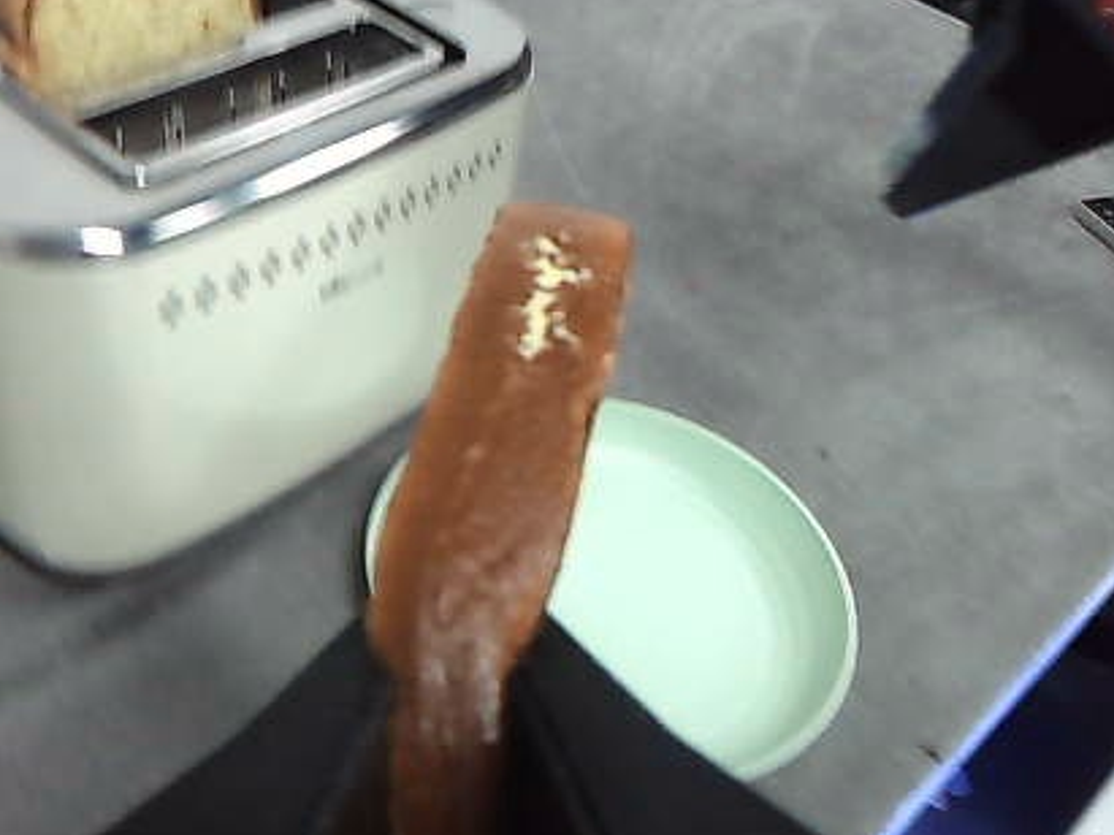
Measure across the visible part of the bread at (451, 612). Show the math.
Actual size ~ 1.5 cm
Opposite edges: (371, 601), (539, 626)
Size in the image = sqrt((539 - 371)**2 + (626 - 601)**2) = 170 px
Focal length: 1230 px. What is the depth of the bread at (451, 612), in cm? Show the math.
Depth = focal length * actual size / size in the image = 1230 * 1.5 / 170 = 10.9 cm
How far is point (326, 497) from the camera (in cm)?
54.0
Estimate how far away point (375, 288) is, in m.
0.478
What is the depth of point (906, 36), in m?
0.952
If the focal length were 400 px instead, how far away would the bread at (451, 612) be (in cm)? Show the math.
Depth = focal length * actual size / size in the image = 400 * 1.5 / 170 = 3.5 cm
